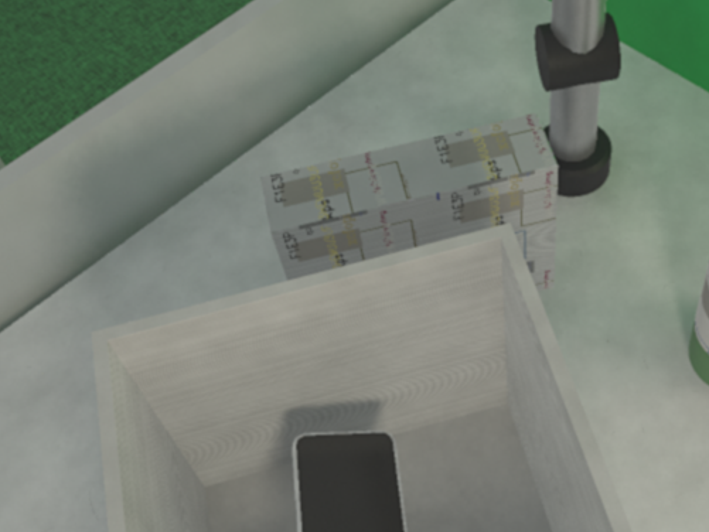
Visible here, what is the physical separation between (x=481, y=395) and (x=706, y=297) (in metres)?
0.182

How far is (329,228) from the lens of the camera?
734 millimetres

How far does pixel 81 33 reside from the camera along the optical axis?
242.6 cm

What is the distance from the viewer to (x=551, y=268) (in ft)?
2.713

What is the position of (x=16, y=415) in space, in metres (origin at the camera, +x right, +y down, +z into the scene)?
(-0.276, 0.122, 0.855)

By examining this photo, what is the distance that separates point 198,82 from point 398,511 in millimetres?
441

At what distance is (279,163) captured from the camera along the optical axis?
3.202ft

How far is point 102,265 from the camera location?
93.4 cm

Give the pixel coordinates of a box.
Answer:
(419, 198)

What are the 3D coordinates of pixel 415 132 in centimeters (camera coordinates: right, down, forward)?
(5.8, -12.7, 97.5)

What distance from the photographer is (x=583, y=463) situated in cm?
53.6

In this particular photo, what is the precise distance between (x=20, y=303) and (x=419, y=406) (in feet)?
1.260

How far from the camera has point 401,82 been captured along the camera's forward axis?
1.016m

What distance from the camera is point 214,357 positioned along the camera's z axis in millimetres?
653
